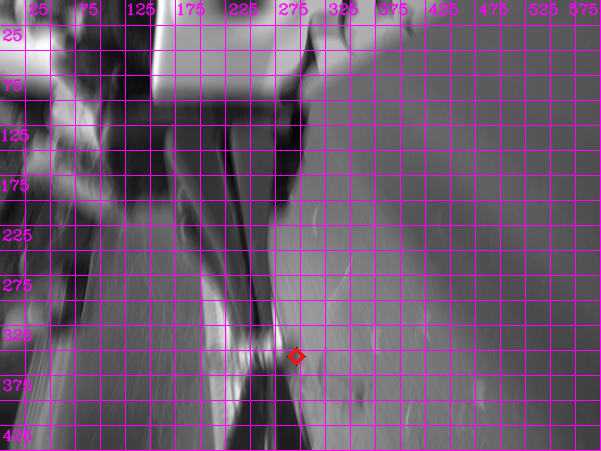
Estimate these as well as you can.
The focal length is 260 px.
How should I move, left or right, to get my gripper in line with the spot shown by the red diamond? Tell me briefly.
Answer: I'm going with right.
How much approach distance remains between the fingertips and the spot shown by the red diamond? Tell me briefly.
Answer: The spot shown by the red diamond: 0.8 centimeters.
